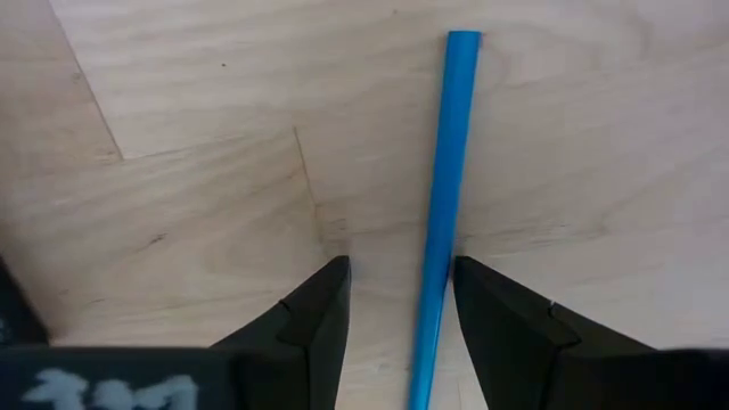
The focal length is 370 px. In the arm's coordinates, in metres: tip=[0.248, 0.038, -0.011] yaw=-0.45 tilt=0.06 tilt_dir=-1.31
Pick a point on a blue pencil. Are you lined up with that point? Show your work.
Blue pencil: pixel (445, 205)
Where the gripper would land: (401, 269)
Gap right in the picture ≈ 0.011 m
Gap up in the picture ≈ 0.022 m
Picture right, in the arm's axes = (cos(yaw), sin(yaw)) = (cos(-0.45), sin(-0.45)) = (0.900, -0.435)
Picture up, in the arm's axes = (-sin(yaw), cos(yaw)) = (0.435, 0.900)
Move = gap right · picture right + gap up · picture up = 0.011 · (0.900, -0.435) + 0.022 · (0.435, 0.900) = (0.019, 0.015) m
New position = tip + move = (0.248, 0.038) + (0.019, 0.015) = (0.267, 0.053) m
Length of the move = √(0.019² + 0.015²) = 0.024 m
Lined up (within 0.02 m)? 0.024 ≥ 0.02, so no
